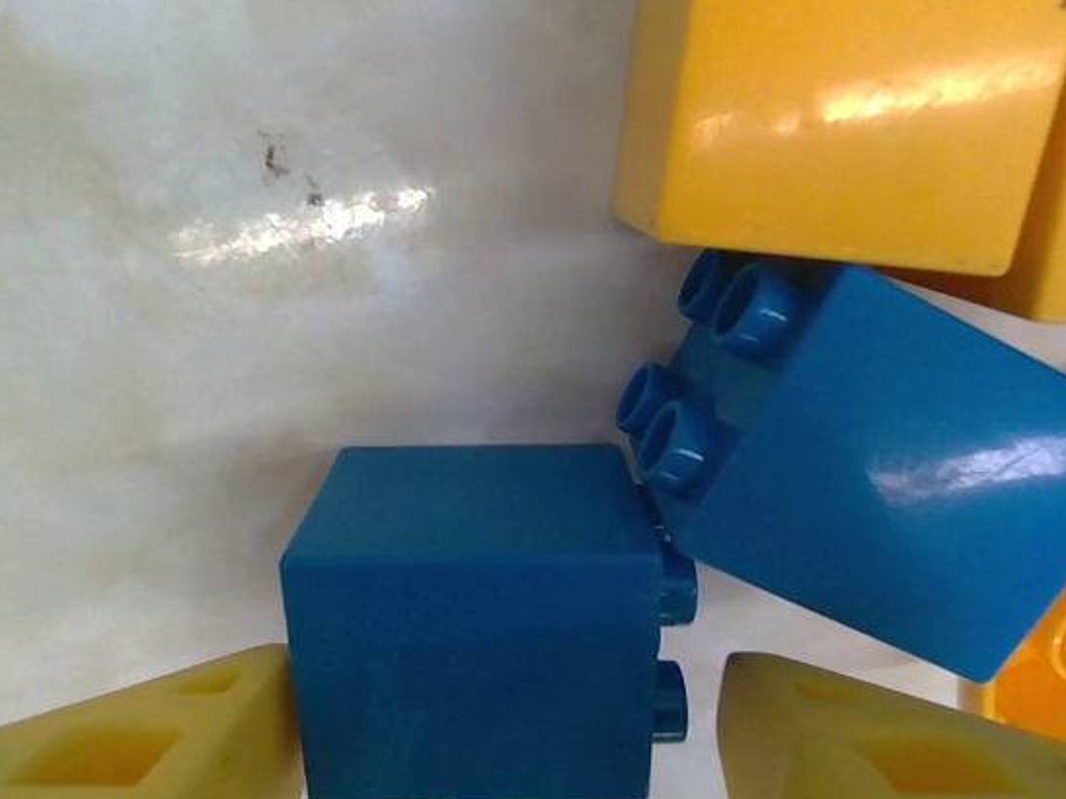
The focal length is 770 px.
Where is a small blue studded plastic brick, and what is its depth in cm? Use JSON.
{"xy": [480, 595], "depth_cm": 7.7}
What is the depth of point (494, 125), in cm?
9.3
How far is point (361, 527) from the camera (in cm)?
8.3
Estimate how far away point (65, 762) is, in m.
0.069
